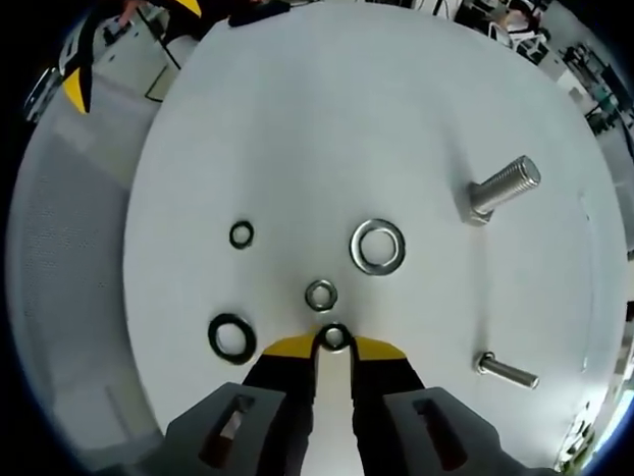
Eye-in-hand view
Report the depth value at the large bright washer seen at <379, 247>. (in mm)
Around 127 mm
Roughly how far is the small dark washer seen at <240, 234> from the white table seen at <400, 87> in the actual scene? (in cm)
Around 19.1 cm
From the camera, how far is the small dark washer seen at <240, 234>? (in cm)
Around 13.5 cm
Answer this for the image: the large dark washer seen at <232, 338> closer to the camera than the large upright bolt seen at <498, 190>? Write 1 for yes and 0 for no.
0
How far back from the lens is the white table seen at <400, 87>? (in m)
Around 0.157 m
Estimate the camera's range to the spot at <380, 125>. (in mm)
Around 147 mm
